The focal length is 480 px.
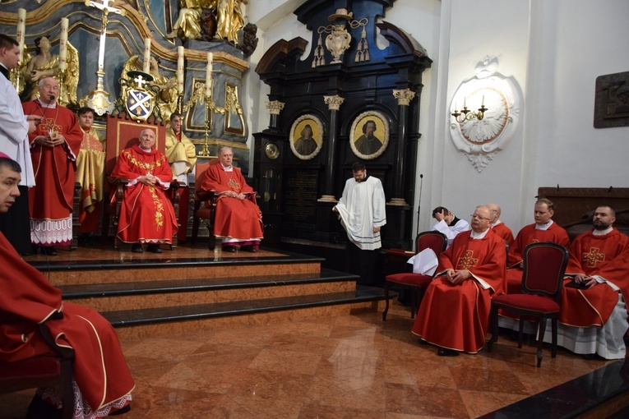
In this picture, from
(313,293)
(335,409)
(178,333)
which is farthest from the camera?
(313,293)

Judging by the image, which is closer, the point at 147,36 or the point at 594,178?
the point at 594,178

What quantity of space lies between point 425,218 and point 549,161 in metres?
2.21

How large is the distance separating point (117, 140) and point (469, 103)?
5.21m

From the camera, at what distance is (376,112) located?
892 cm

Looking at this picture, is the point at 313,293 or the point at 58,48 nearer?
the point at 313,293

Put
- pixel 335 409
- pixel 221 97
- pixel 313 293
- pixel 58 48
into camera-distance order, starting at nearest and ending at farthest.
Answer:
1. pixel 335 409
2. pixel 313 293
3. pixel 58 48
4. pixel 221 97

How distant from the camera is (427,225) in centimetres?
828

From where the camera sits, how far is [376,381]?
11.6 feet

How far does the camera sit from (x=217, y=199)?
645 cm

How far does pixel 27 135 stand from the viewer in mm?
4590

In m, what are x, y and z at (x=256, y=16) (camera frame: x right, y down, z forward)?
(-1.27, -4.22, 10.39)

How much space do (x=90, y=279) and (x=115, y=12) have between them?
4.83 metres

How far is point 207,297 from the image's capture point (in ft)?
16.3

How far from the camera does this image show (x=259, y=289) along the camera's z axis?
536 centimetres

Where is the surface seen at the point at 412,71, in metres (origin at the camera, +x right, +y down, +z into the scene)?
(1.74, -2.45, 8.48)

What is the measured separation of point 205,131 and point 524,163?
5155 millimetres

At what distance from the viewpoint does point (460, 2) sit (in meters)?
7.61

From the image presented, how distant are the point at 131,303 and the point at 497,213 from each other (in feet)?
15.1

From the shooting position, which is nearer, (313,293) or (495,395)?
(495,395)

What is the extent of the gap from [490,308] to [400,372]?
1.36 metres

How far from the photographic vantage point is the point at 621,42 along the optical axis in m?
6.32

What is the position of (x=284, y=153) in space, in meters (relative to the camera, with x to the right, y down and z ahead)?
(-0.64, -1.19, 10.05)
